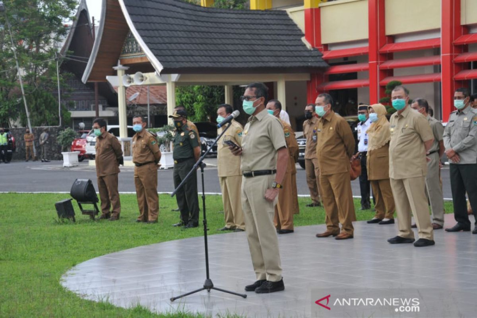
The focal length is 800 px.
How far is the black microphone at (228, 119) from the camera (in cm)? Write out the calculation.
Edge pixels: (218, 127), (239, 111)
Physical size parallel to the image plane ~ 27.3 cm
Size in the image = sqrt((239 - 218)**2 + (127 - 111)**2) = 26 px
Distance = focal length * physical size / size in the image = 800 * 27.3 / 26 = 840.0 cm
